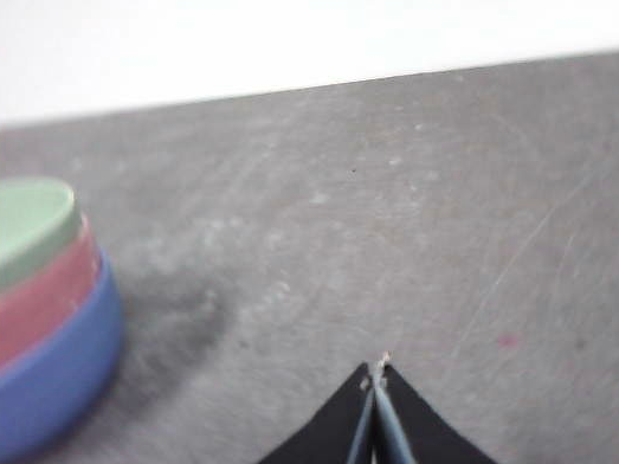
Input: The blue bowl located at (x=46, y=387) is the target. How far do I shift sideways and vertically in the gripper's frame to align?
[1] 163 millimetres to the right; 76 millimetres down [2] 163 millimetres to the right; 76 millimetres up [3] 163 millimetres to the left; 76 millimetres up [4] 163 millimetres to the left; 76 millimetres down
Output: [4]
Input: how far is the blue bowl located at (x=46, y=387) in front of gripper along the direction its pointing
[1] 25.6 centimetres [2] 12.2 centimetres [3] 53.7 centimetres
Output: [2]
